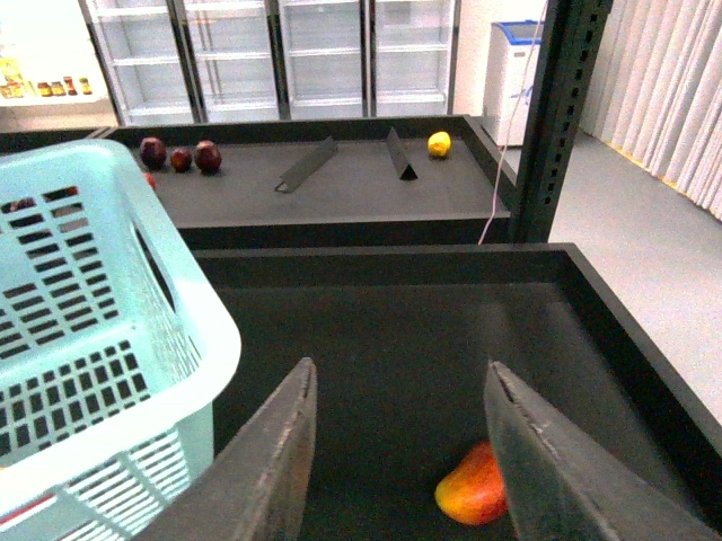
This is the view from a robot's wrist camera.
What distance along the pointing axis separates the jaws from the basket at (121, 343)? about 27.1 centimeters
Q: lateral offset of the basket from the end effector's fingertips. left 24.6 centimeters
